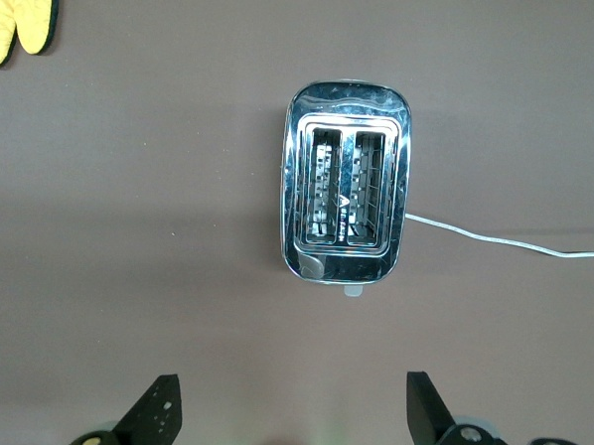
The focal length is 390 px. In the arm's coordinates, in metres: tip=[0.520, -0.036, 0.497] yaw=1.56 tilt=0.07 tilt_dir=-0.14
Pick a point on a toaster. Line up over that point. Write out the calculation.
Toaster: pixel (344, 194)
Going straight down, the gripper lands at: (310, 238)
Gap right in the image ≈ 0.042 m
Gap up in the image ≈ 0.056 m
Image right, in the arm's axes = (cos(yaw), sin(yaw)) = (cos(1.56), sin(1.56)) = (0.011, 1.000)
Image up, in the arm's axes = (-sin(yaw), cos(yaw)) = (-1.000, 0.011)
Move = gap right · image right + gap up · image up = 0.042 · (0.011, 1.000) + 0.056 · (-1.000, 0.011) = (-0.056, 0.043) m
New position = tip + move = (0.520, -0.036) + (-0.056, 0.043) = (0.464, 0.007) m
Distance to move = √((-0.056)² + 0.043²) = 0.071 m
Lined up to begin with (within 0.02 m)? 0.071 ≥ 0.02, so no
